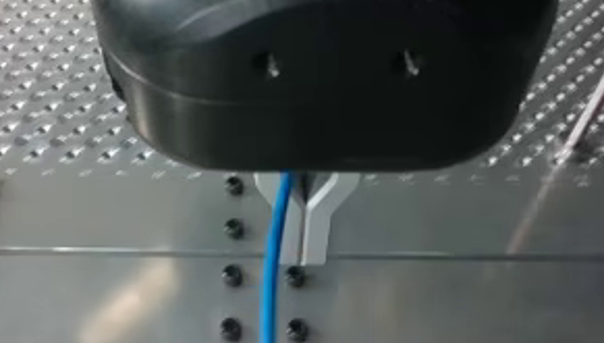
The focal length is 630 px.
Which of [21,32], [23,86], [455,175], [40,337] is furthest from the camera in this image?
[21,32]

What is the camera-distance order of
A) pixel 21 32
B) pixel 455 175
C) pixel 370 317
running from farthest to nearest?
pixel 21 32
pixel 455 175
pixel 370 317

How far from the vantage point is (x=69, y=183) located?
33.6 cm

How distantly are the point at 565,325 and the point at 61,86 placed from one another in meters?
0.317

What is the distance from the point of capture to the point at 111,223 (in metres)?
0.319

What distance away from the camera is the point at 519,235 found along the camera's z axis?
339 millimetres

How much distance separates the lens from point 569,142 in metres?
0.383

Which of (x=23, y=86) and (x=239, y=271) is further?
(x=23, y=86)

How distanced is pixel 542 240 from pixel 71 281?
0.240 m

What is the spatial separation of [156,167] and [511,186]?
20.0 centimetres

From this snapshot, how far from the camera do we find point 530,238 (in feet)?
1.110

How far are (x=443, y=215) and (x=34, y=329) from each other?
21.4cm

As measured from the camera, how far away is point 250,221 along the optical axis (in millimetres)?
329

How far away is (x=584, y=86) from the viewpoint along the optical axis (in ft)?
1.436

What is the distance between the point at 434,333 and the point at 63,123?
0.796 ft

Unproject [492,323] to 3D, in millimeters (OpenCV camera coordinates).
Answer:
(89, 71, 298)

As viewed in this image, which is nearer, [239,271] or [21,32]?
[239,271]

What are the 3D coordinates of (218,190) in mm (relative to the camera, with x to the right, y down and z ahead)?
(-45, 10, 343)

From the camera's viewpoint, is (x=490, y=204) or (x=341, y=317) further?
(x=490, y=204)

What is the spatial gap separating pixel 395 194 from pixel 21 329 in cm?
20.3

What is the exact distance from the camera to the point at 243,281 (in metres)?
0.301

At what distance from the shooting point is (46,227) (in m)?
0.313

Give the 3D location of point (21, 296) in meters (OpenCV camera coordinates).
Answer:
(-0.131, 0.058, 0.283)
